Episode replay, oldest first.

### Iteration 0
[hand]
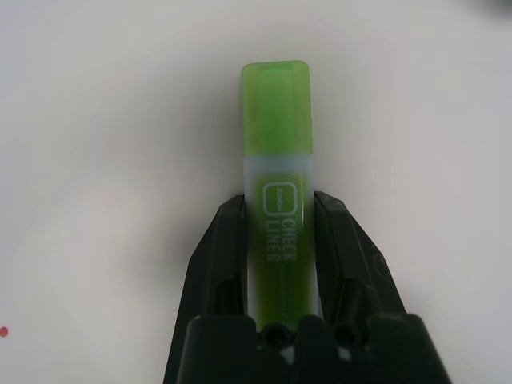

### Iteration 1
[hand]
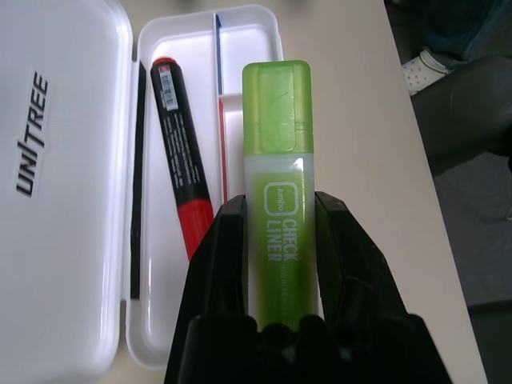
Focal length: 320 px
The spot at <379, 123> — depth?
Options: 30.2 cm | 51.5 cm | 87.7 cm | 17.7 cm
17.7 cm
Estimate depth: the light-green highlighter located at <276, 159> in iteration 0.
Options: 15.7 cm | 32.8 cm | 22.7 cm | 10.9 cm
10.9 cm
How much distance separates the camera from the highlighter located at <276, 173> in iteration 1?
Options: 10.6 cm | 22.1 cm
10.6 cm
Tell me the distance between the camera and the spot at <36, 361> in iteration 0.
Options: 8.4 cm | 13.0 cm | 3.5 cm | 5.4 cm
13.0 cm
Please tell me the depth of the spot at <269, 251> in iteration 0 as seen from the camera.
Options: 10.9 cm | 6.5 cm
10.9 cm
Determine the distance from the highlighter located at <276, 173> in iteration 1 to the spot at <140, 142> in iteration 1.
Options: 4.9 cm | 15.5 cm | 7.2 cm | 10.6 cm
10.6 cm
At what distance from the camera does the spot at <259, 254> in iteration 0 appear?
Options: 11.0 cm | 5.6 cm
11.0 cm
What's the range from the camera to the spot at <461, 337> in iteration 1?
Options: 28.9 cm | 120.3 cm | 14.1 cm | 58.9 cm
14.1 cm
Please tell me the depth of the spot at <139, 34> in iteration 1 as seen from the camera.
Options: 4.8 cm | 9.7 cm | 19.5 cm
19.5 cm
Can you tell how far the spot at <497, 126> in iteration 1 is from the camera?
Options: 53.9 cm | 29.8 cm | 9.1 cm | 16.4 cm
29.8 cm
